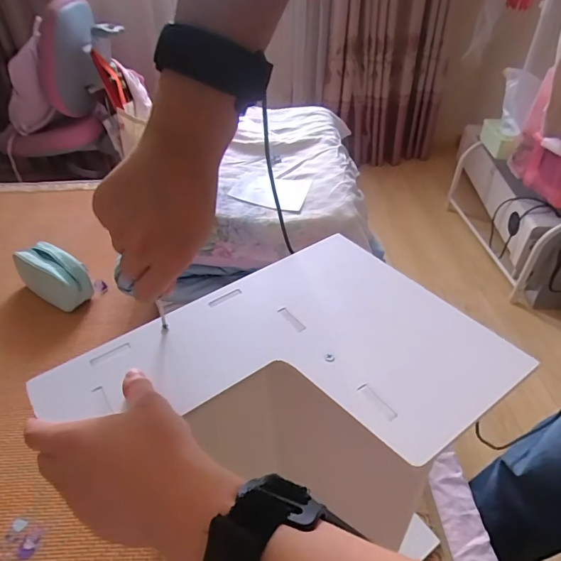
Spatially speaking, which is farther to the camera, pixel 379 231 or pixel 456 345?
pixel 379 231

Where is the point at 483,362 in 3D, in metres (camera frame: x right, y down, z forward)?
(0.141, 0.057, 0.280)

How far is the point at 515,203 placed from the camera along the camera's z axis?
1.586 m

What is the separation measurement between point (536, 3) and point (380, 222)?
102.3 centimetres

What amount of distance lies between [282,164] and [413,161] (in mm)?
1790

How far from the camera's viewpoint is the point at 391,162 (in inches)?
93.13

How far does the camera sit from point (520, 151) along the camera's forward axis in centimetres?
142.8

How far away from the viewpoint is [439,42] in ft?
6.939

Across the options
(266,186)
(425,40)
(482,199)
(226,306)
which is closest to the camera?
(226,306)

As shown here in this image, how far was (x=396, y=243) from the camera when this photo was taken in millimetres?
1856

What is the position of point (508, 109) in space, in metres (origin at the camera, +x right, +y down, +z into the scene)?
(0.894, -0.671, 1.584)

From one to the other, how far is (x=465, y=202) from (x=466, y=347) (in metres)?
1.811

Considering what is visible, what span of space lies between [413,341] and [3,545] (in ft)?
1.939

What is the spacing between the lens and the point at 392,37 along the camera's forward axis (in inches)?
83.08

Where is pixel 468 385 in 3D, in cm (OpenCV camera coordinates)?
(12.5, 7.0, 26.8)

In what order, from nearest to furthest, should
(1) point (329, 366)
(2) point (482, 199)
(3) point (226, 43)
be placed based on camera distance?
(3) point (226, 43), (1) point (329, 366), (2) point (482, 199)

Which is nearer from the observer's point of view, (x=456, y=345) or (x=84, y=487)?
(x=84, y=487)

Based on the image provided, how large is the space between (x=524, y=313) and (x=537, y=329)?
0.254 ft

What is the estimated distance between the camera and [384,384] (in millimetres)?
276

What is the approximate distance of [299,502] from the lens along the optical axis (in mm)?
173

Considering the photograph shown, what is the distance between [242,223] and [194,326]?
1.268ft

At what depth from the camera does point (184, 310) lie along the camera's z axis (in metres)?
0.336

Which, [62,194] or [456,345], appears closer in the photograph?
[456,345]
